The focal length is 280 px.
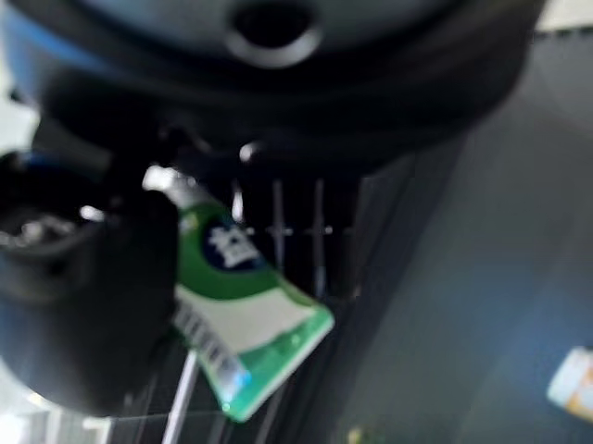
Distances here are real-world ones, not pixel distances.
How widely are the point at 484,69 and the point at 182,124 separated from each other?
53 mm

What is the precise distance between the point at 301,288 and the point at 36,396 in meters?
0.074

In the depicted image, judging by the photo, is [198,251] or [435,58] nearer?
[435,58]

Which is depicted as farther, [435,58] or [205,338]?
[205,338]

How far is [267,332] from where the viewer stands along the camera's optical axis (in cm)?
7.8

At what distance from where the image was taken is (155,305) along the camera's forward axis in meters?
0.064

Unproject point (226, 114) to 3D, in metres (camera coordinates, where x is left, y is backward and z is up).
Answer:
(0.012, -0.049, 0.020)

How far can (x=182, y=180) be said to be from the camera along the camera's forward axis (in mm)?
80

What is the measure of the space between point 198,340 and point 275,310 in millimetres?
22

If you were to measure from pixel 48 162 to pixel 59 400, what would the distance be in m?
0.052

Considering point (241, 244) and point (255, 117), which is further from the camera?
point (241, 244)

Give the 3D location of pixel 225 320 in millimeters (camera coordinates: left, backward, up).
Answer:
(19, -76, -24)

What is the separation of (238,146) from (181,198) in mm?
31

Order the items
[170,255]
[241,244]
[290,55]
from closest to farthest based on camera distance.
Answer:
[290,55], [170,255], [241,244]

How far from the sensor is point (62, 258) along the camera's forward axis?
0.049 metres

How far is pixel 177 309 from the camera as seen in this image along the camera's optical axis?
72 millimetres

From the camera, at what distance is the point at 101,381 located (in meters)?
0.062

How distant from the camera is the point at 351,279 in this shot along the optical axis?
0.102 metres

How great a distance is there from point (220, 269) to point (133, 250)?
26 millimetres

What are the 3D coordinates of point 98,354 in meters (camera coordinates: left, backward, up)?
(0.042, -0.059, -0.026)

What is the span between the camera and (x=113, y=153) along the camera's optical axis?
0.055m

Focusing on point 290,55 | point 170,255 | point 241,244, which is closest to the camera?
point 290,55

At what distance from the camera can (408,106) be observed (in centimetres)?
4.9
